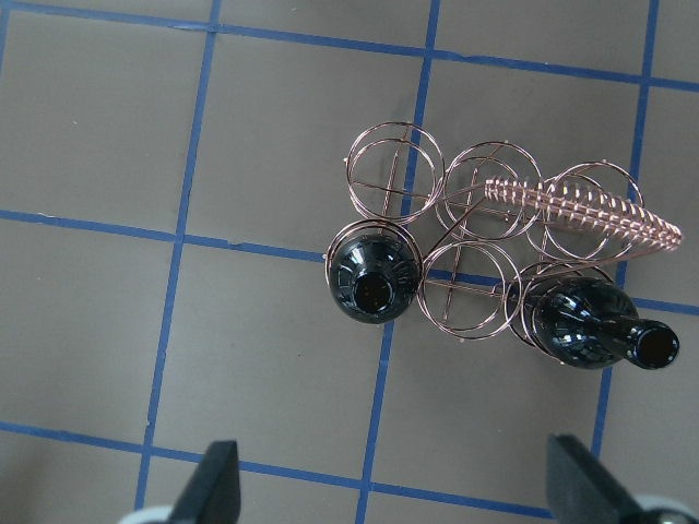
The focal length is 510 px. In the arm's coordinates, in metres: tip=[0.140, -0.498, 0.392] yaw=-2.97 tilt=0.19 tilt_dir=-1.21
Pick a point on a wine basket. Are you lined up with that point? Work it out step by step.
Wine basket: at (568, 204)
Spot straight below the gripper: (378, 340)
Gap right in the picture: about 0.087 m
Gap up in the picture: about 0.087 m
Picture right, in the arm's axes = (cos(yaw), sin(yaw)) = (cos(-2.97), sin(-2.97)) = (-0.985, -0.171)
Picture up, in the arm's axes = (-sin(yaw), cos(yaw)) = (0.171, -0.985)
Move = gap right * picture right + gap up * picture up = 0.087 * (-0.985, -0.171) + 0.087 * (0.171, -0.985) = (-0.071, -0.101) m
Target = tip + move = (0.140, -0.498) + (-0.071, -0.101) = (0.069, -0.599) m
Length of the move = sqrt((-0.071)^2 + (-0.101)^2) = 0.123 m
Lined up (within 0.02 m)? 0.123 >= 0.02, so no
